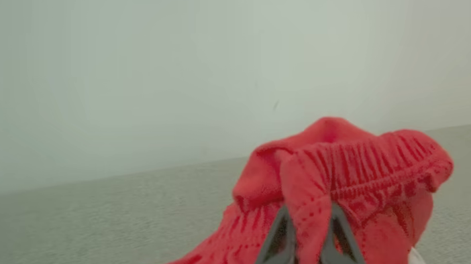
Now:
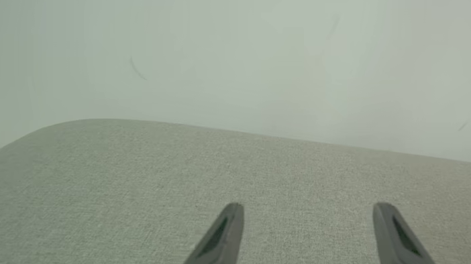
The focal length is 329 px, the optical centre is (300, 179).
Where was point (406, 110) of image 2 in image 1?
[203, 116]
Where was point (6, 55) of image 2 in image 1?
out of view
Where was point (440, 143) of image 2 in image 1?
[252, 142]
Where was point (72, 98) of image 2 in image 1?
out of view
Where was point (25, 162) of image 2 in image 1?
out of view
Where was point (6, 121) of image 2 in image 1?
out of view
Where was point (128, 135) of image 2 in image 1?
out of view
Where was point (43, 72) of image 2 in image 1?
out of view
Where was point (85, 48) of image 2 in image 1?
out of view
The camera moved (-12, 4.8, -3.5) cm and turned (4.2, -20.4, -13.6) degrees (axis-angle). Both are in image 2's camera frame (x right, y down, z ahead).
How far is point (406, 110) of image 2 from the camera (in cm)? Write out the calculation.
In image 1: (203, 116)
Lens distortion: small
Corrected for the turn = (203, 116) rotated by (-4.2, 20.4, 13.6) degrees = (336, 136)
Shift in x = 336 - 406 = -70 px
Pixels from centre = 336 - 300 = 36 px
Depth = (focal length · move right - pixels from centre · move ahead) / shift = (329 · (-12) - 36 · (-3.5)) / (-70) = (-3948 - (-126)) / (-70) = -3822 / (-70) = 54.6 cm
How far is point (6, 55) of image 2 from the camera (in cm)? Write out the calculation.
In image 1: out of view, so can't triangulate
Depth ≈ 50.9 cm
